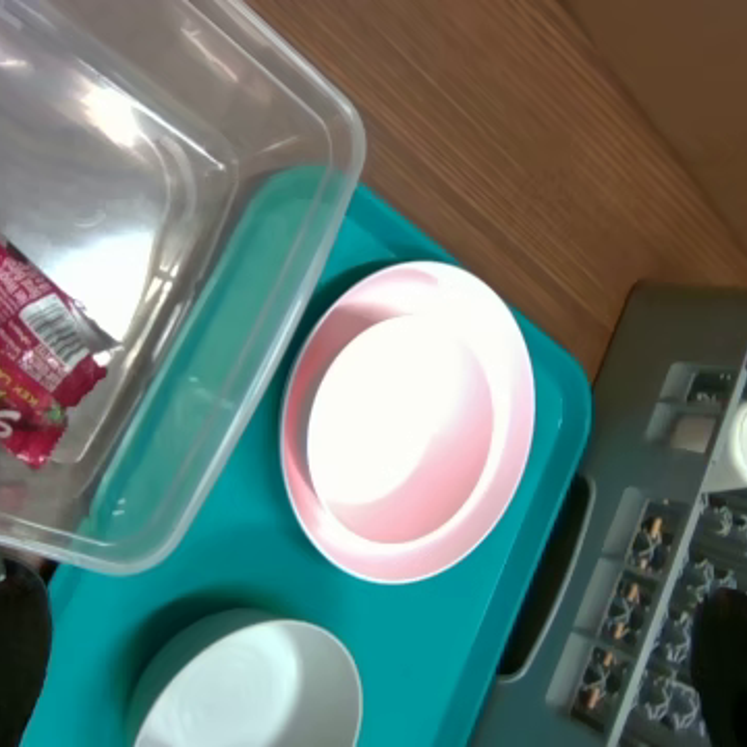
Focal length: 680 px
[request] how much to nudge the hand left or right for the teal tray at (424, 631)
In m, please. Use signs: + is left.
[reply] -0.032
[request] how far do the fingers have to go forward to get to the red wrapper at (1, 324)
In m, please.
[reply] 0.170
[request] Please tell me how far I should go up or down in the end effector's frame to center on the teal tray. In m, please. Positive means down.
[reply] +0.269
[request] I need to line up with the round pale pink plate at (428, 289). How far sideways, in m? Positive means left.
[reply] -0.031
[request] Should the hand be moved left or right to match up with the red wrapper?
[reply] left
